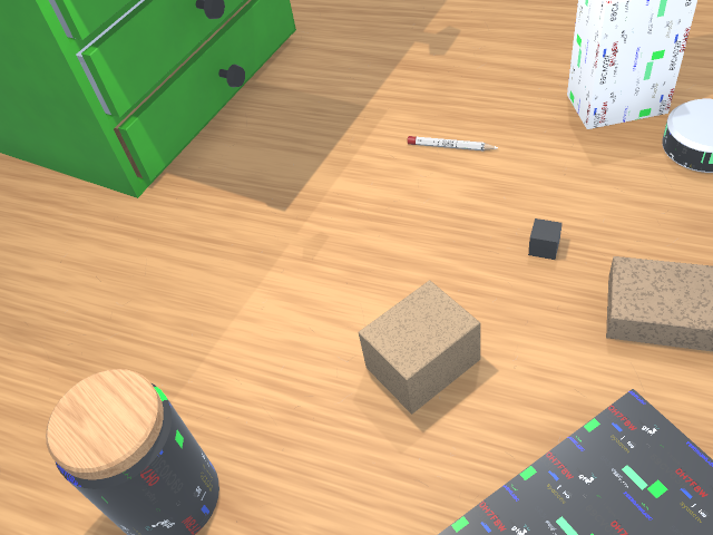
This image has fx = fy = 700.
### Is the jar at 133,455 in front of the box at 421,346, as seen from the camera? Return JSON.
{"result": true}

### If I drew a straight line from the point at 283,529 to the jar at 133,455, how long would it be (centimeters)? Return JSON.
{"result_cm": 15.6}

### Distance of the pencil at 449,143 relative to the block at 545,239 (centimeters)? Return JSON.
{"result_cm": 18.9}

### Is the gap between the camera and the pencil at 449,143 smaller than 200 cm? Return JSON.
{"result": true}

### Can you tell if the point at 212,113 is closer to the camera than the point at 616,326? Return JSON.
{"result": false}

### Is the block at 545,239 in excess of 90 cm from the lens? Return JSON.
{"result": false}

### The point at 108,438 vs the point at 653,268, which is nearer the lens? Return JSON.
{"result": "point at 108,438"}

